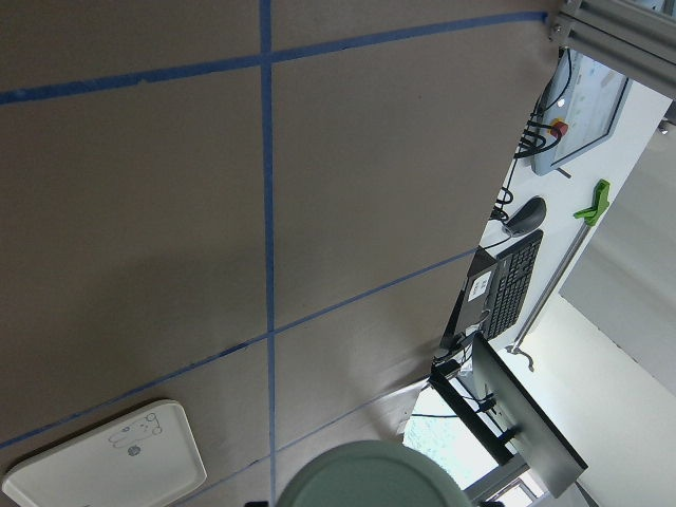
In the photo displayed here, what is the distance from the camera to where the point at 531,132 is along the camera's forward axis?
80.0cm

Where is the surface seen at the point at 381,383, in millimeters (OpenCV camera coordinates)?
(93, 272, 1039)

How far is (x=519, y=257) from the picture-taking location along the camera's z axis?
1195mm

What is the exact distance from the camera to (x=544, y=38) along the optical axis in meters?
0.590

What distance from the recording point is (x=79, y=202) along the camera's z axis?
411 millimetres

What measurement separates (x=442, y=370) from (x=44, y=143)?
114.0cm

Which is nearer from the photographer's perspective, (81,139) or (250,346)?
(81,139)

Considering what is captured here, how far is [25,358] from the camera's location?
489mm

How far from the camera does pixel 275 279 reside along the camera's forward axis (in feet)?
2.025

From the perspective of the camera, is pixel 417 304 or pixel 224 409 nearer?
pixel 224 409

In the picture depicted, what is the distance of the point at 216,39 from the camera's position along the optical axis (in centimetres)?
38.4

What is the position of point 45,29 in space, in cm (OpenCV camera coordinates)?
(-19.1, -14.9, 31.9)

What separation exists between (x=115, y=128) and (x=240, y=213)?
0.518 feet

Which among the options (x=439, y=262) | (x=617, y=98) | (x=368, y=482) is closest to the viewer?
(x=368, y=482)

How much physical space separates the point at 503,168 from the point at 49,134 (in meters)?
0.593

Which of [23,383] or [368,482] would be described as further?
[23,383]

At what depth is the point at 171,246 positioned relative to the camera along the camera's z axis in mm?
494

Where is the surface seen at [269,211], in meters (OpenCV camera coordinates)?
(-0.074, -0.048, 0.535)

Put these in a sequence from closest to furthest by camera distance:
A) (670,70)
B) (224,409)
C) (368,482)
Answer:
(368,482), (670,70), (224,409)

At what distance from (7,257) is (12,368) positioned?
144mm

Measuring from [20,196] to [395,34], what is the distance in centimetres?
35.7

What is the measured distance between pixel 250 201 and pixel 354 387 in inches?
22.47

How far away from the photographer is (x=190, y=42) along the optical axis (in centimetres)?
37.5
